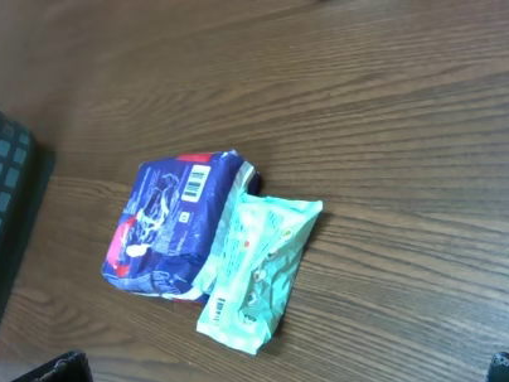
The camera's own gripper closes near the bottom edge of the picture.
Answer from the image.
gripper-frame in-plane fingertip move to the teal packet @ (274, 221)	left 1.1 centimeters; down 5.9 centimeters
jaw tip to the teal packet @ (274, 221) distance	22.8 centimeters
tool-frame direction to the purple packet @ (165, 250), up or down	down
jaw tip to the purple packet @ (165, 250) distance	26.2 centimeters
